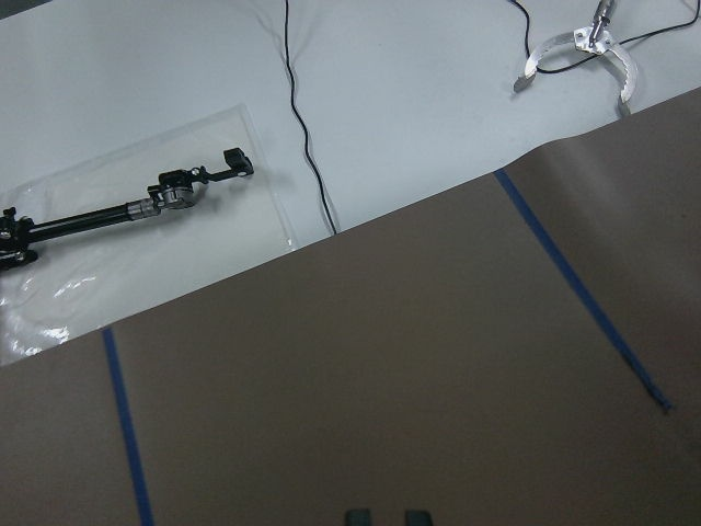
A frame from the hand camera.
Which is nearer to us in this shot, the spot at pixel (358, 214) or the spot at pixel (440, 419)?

the spot at pixel (440, 419)

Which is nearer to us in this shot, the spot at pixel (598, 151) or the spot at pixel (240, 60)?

the spot at pixel (598, 151)

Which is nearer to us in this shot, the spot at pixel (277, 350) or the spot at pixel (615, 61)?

the spot at pixel (277, 350)

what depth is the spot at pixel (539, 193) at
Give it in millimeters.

464mm

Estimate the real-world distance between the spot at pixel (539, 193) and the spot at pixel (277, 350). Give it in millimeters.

273mm

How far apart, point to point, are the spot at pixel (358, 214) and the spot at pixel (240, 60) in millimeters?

309mm

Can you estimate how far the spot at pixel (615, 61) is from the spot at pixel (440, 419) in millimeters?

519mm

